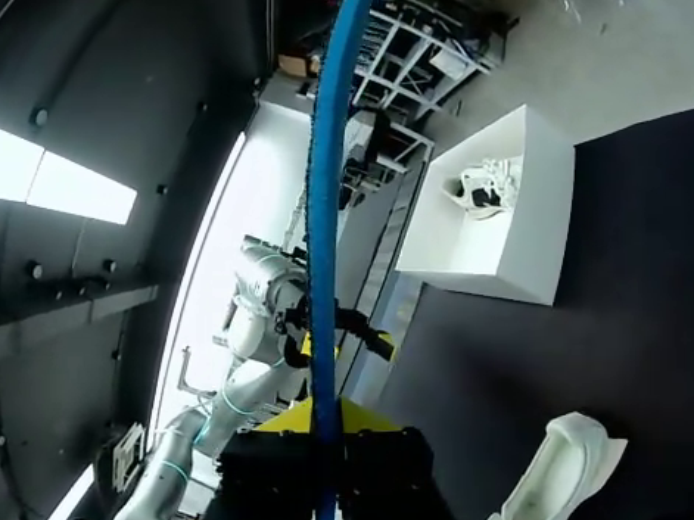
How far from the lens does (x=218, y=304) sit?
4.367 meters

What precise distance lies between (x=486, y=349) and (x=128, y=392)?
5.716 meters

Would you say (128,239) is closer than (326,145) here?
No

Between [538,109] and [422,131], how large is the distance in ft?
8.110

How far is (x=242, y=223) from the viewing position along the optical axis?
14.543 feet

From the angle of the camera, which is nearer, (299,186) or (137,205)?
(137,205)

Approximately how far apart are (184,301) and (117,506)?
11.373 feet

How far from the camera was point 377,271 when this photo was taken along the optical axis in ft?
4.456

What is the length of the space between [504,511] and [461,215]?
67.8cm

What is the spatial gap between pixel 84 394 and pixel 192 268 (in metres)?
2.608

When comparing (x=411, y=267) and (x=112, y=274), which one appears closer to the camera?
(x=411, y=267)

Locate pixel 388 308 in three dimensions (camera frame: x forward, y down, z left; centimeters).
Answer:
(107.2, 16.9, -14.6)

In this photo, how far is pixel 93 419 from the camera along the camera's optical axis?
10.319 ft

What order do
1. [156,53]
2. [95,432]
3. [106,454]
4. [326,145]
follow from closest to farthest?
[326,145] → [156,53] → [106,454] → [95,432]

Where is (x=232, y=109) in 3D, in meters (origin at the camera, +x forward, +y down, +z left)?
(4.337, -2.467, 1.799)

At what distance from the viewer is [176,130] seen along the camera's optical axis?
12.084 feet

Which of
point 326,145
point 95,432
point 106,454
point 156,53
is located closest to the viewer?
point 326,145

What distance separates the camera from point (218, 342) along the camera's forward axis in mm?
1388

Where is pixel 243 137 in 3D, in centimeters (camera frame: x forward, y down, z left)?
(439.5, -194.3, 157.6)

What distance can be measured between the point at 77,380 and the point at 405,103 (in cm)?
610.2

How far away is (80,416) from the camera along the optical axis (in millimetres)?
2744

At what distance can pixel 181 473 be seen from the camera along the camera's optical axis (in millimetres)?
511

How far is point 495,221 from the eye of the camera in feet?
2.090
